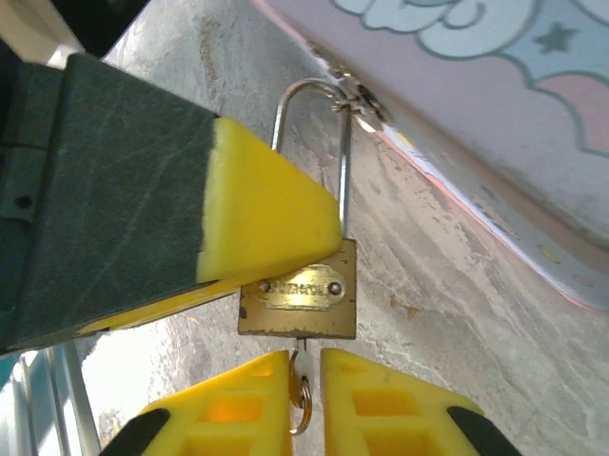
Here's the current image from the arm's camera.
### In the wrist view, how should the gripper be shifted to sit in line with the pastel tin seen at (495, 115)?
The move is 3.0 cm to the right and 6.3 cm up.

### In the wrist view, how should the gripper be shifted to sit in line with the key seen at (300, 388)?
The move is 0.2 cm to the left and 0.6 cm down.

### In the wrist view, how should the gripper be shifted to sit in line with the padlock seen at (299, 290)?
The move is 0.3 cm to the left and 1.9 cm up.

### How far in front of the end effector tip, along its axis, is the padlock seen at (299, 290)?
Looks like 0.7 cm.

